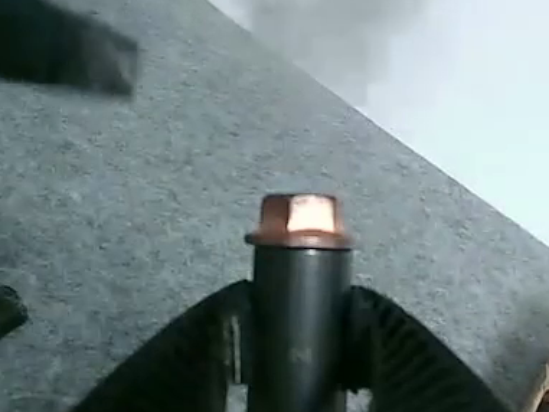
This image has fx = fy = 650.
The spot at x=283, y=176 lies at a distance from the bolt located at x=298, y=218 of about 312 millimeters.
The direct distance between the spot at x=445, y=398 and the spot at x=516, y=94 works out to 418 millimeters.
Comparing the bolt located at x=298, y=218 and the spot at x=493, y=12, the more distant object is the spot at x=493, y=12.
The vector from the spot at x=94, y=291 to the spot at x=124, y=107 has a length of 173 millimeters.
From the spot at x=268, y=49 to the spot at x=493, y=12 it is 221 millimeters.
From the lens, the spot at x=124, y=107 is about 439 millimeters away.
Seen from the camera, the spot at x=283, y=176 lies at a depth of 432 millimeters.
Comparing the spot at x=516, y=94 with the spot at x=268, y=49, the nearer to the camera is the spot at x=516, y=94.
